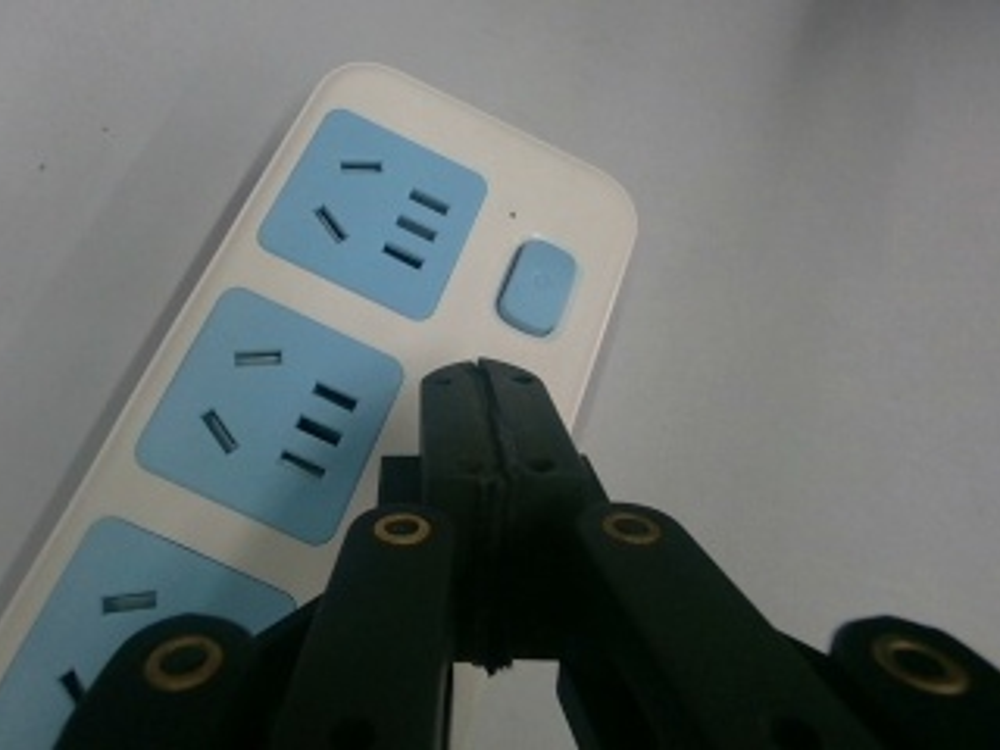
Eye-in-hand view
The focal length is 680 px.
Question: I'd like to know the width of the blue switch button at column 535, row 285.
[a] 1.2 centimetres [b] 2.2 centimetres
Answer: [a]

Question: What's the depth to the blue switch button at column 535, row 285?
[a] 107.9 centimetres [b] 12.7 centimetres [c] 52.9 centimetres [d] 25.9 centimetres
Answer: [b]

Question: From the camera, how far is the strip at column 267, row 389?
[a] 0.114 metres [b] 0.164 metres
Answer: [a]

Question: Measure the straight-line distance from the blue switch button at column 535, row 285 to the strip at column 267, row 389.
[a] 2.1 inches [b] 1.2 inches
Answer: [a]

